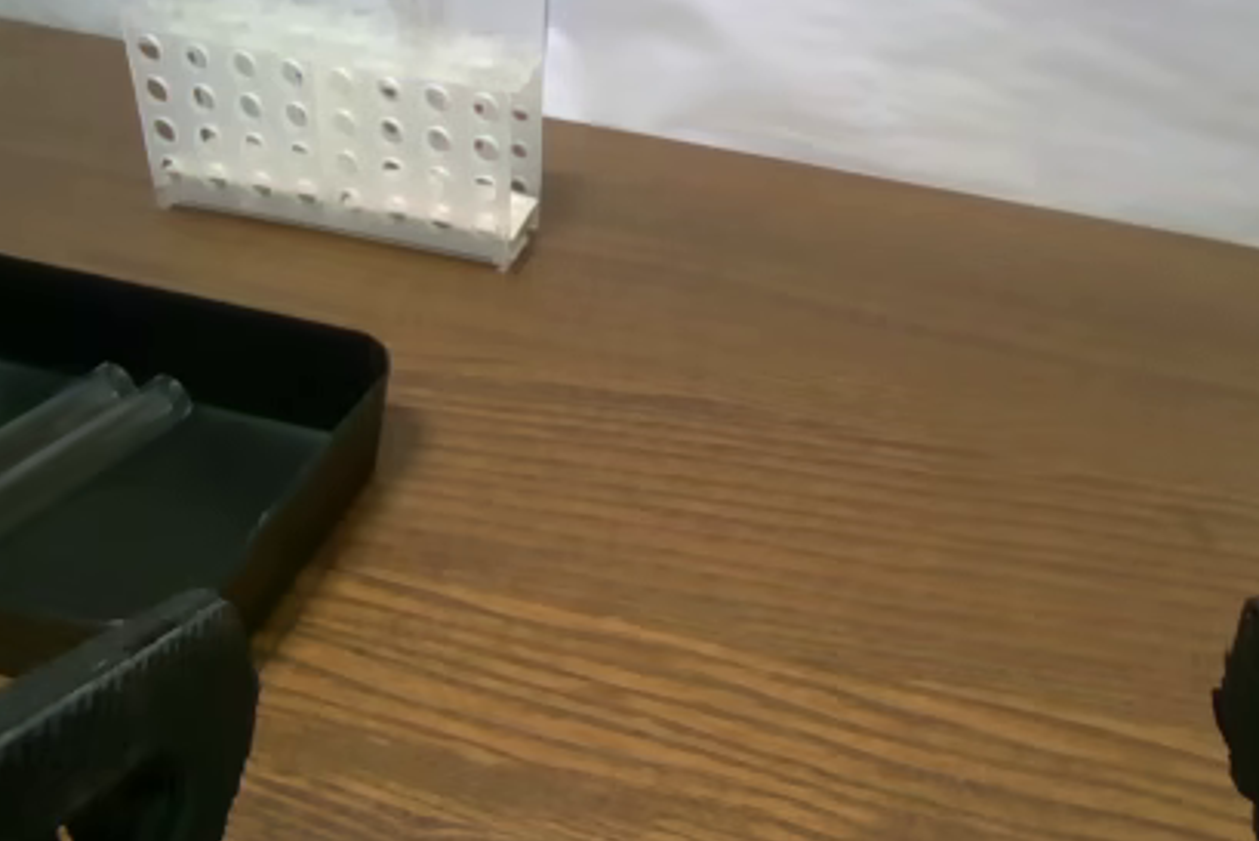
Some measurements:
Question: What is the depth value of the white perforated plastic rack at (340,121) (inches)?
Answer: About 18.3 in from the camera.

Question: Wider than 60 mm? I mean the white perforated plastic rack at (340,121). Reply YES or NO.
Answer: YES

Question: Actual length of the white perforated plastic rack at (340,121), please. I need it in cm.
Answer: close to 19.2 cm

